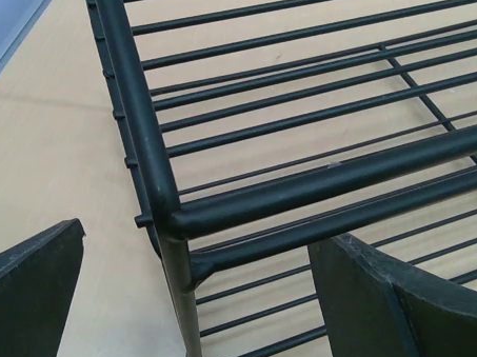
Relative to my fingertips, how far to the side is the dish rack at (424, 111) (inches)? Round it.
The off-center distance of the dish rack at (424, 111) from the gripper centerline is 6 in to the right.

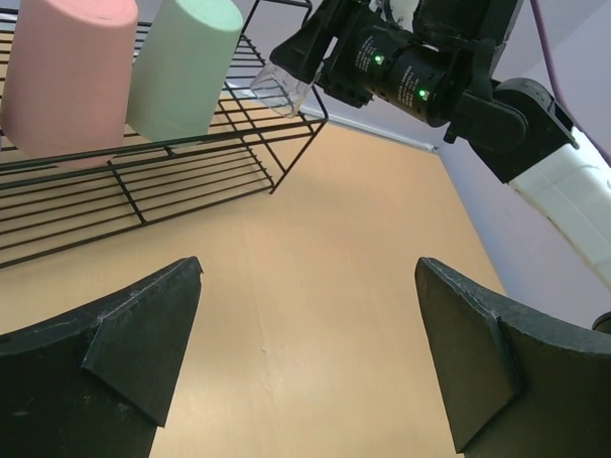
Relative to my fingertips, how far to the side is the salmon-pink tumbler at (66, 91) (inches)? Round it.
The off-center distance of the salmon-pink tumbler at (66, 91) from the gripper centerline is 6 in to the left.

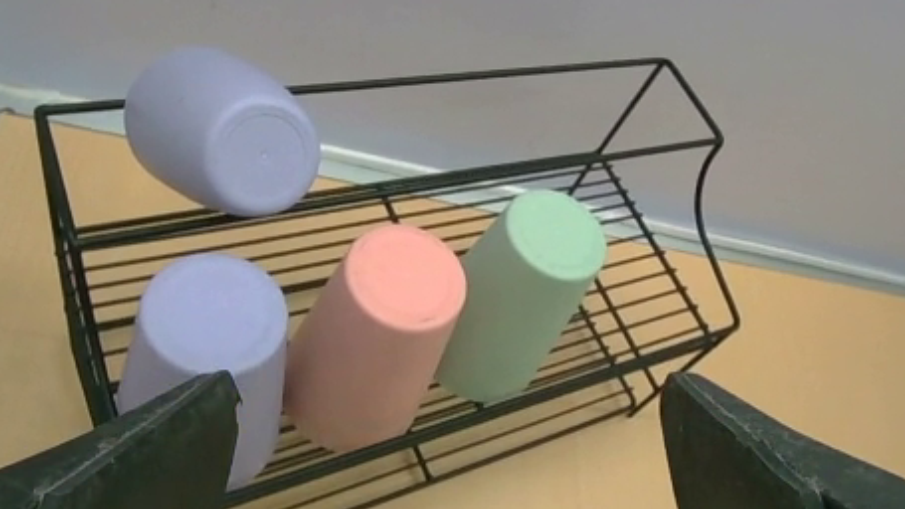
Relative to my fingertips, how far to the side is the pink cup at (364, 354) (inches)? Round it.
The off-center distance of the pink cup at (364, 354) from the gripper centerline is 2 in to the left.

